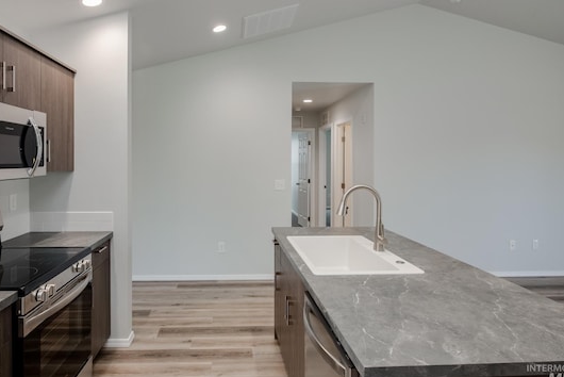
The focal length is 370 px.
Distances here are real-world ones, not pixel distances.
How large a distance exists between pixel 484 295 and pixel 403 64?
142 inches

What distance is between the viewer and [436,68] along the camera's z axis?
4.41m

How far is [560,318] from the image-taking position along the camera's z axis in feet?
3.86

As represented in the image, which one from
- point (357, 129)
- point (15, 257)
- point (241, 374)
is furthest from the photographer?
point (357, 129)

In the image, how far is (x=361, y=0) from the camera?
148 inches

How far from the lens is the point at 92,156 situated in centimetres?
261

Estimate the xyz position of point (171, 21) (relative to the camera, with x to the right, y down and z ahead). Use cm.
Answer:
(-92, -139, 300)

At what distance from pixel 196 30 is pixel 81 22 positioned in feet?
3.46

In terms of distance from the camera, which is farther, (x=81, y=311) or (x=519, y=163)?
(x=519, y=163)

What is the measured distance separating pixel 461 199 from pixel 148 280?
380 centimetres

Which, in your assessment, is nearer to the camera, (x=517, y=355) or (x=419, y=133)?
(x=517, y=355)

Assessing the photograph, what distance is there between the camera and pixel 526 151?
4544mm

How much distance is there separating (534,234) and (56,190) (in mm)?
5100

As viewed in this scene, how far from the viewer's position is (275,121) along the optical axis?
427 centimetres

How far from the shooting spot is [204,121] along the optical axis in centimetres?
420

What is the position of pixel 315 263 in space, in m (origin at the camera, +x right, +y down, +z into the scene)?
(0.20, 0.44, 2.22)

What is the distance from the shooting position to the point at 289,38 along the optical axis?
425 centimetres

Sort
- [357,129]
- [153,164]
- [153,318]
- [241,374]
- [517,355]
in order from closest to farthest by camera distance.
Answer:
[517,355], [241,374], [153,318], [153,164], [357,129]

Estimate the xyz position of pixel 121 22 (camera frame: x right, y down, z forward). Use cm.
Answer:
(-116, -120, 259)

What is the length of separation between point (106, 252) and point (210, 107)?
2187mm

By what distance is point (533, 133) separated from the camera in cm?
453

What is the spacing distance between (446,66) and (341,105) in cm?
169

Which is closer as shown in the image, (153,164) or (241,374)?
(241,374)
